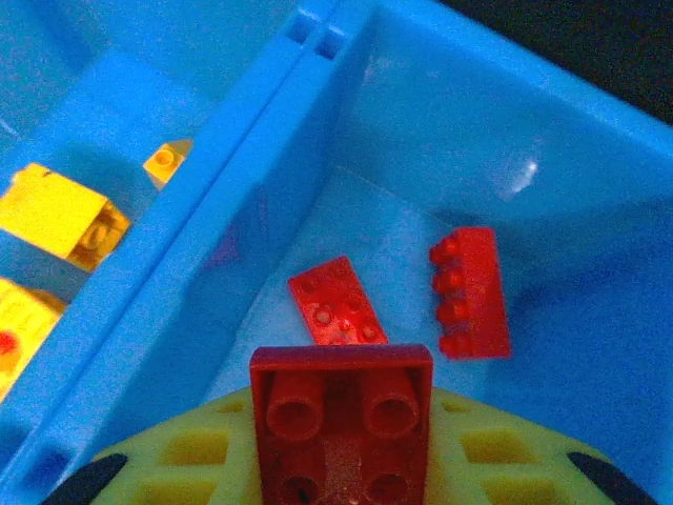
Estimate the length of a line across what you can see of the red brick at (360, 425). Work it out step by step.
Real size ≈ 3.1 cm
Opposite edges: (255, 425), (429, 425)
Apparent size = 429 - 255 = 174 px
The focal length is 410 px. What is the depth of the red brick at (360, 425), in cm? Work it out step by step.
Depth = focal length × real size / apparent size = 410 × 3.1 / 174 = 7.3 cm
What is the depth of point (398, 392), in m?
0.07
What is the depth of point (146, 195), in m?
0.22
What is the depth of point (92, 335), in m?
0.10
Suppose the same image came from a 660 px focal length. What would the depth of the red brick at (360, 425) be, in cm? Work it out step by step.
Depth = focal length × real size / apparent size = 660 × 3.1 / 174 = 11.8 cm
